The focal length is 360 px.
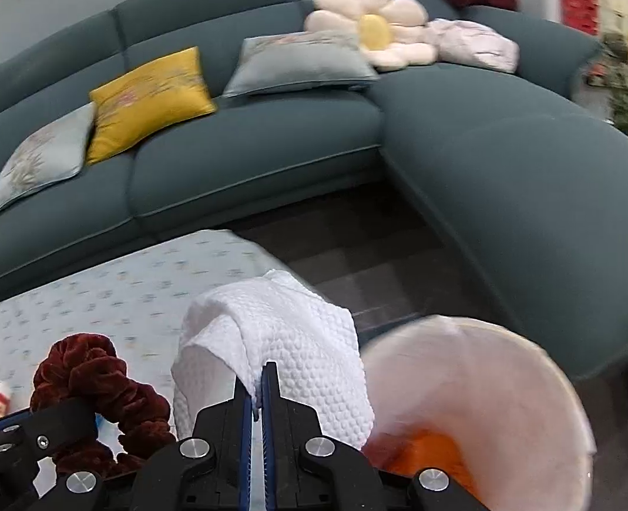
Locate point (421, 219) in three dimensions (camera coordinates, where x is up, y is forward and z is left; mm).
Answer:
(121, 1170, -357)

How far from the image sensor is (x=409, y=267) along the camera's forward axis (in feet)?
3.401

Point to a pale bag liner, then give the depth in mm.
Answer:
[490, 363], 336 mm

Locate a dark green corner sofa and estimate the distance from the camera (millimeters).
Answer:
[256,137], 896 millimeters

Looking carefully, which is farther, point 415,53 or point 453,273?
point 415,53

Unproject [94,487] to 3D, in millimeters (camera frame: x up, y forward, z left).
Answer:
(-47, 53, 43)

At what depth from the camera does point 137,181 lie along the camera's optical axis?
866 mm

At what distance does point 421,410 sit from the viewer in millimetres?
415

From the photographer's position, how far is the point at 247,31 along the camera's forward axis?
3.925 feet

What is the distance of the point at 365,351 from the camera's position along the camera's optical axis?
0.315m

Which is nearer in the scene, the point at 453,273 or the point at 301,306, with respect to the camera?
the point at 301,306

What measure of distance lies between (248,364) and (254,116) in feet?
3.052

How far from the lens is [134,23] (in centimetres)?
110.5

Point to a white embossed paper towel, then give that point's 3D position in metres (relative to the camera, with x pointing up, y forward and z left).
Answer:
(285, 338), at (-0.029, 0.128, 0.010)

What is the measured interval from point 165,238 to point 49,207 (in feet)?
1.206

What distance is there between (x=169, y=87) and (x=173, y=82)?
1.45 inches

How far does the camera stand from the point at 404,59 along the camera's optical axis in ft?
3.835

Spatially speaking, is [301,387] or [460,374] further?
[460,374]

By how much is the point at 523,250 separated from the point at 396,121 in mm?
507

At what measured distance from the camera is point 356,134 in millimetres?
925
